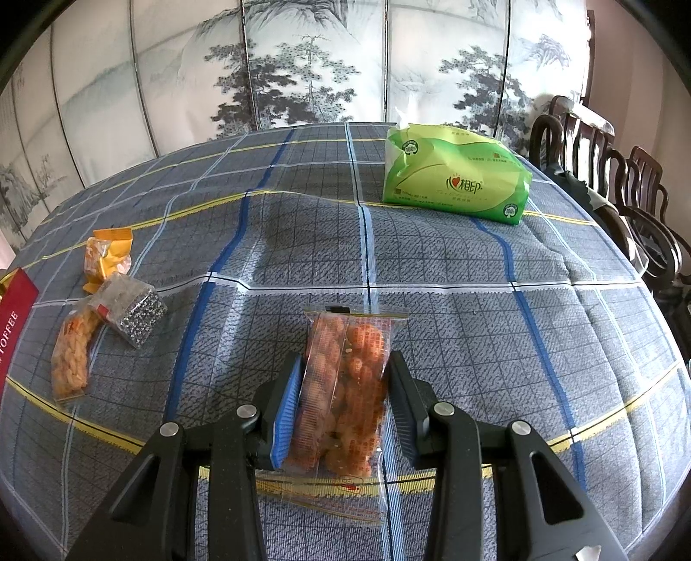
How far is it from pixel (122,265) over to pixel (195,351)? In centimeters, please.
Answer:
12 centimetres
Camera-to-pixel (195,351) range? In centimeters, please.
Answer:
13 centimetres
Depth of pixel (195,291) from the viewer? In centimeters, please.
Answer:
16 centimetres
what depth is pixel (247,235) at
In centimeters, please.
Answer:
20 centimetres
Using depth, how far is pixel (324,488) from pixel (195,291)? In centimeters, please.
Answer:
14 centimetres
What's the distance to pixel (381,321) from the camera position? In centimeters, please.
Answer:
12 centimetres
Pixel (324,488) and pixel (122,265): which is further from the camera?
Answer:
Pixel (122,265)
At what distance from the camera does pixel (306,156) appear? In centimeters, please.
Answer:
32 centimetres
